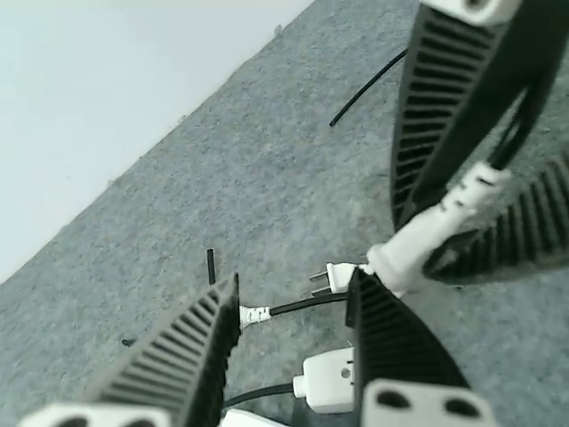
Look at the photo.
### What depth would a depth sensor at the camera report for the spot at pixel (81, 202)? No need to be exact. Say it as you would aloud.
Four hundred seventy-six millimetres

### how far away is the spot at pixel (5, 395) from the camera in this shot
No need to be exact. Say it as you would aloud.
Three hundred forty-two millimetres

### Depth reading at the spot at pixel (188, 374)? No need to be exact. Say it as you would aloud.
Eighty-three millimetres

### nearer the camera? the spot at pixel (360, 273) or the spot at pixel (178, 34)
The spot at pixel (360, 273)

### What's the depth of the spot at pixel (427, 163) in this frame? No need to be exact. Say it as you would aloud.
Ninety-four millimetres

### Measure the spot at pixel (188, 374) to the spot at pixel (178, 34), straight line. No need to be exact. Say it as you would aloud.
Four hundred eighty-one millimetres

